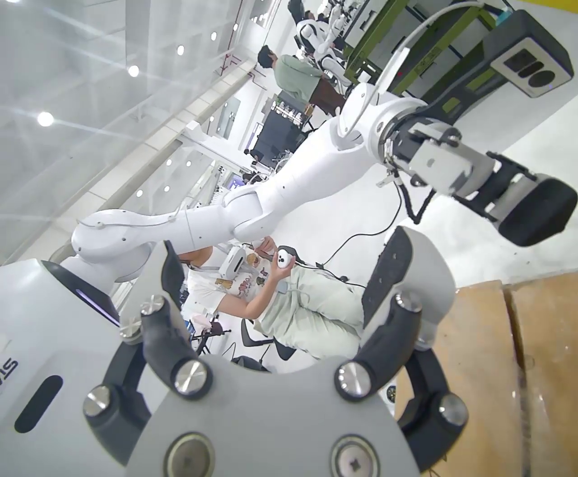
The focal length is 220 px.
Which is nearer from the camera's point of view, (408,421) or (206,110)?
(408,421)

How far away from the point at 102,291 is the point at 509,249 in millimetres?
676

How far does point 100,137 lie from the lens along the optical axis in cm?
382.5

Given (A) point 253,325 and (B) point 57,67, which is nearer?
(A) point 253,325

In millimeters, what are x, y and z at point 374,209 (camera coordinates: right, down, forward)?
(731, -163, 1717)

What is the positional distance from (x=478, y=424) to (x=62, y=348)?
440 millimetres

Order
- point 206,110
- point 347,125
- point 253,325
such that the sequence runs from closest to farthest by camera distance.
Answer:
point 347,125, point 253,325, point 206,110

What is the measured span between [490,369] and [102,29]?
196.38 inches

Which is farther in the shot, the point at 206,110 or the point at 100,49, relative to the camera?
the point at 206,110

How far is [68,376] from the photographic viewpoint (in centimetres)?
24.9

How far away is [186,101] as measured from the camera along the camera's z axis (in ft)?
17.242

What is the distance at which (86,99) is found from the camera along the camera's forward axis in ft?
10.648

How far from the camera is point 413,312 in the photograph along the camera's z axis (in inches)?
2.68

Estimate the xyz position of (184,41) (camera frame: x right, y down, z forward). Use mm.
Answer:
(-2034, -3923, 4242)

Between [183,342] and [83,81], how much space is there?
487.2cm

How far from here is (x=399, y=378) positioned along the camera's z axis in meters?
0.223

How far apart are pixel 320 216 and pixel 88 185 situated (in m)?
4.379

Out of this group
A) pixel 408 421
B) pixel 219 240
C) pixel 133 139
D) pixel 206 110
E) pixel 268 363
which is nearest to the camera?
pixel 408 421

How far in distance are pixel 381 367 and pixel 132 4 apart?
16.977ft

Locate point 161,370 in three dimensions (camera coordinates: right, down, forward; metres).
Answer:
(-0.034, 0.039, 0.058)

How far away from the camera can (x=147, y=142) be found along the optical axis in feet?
15.605

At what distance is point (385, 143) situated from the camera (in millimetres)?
235

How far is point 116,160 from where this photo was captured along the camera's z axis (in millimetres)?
4359
